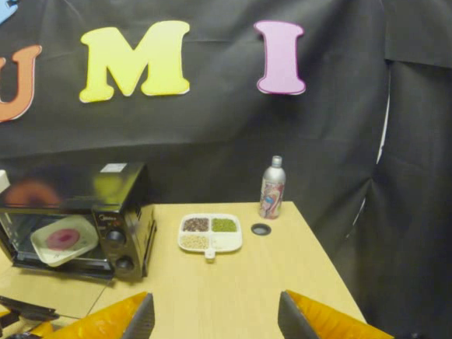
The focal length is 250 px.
1. distance from camera to the divided snack tray at pixel [204, 239] in centimeters?
59.2 centimeters
2. Do you know how wide the divided snack tray at pixel [204, 239] is in centimeters?
15.6 centimeters
3. Give me the range from the camera to the bottle. [centimeters]
64.0 centimeters
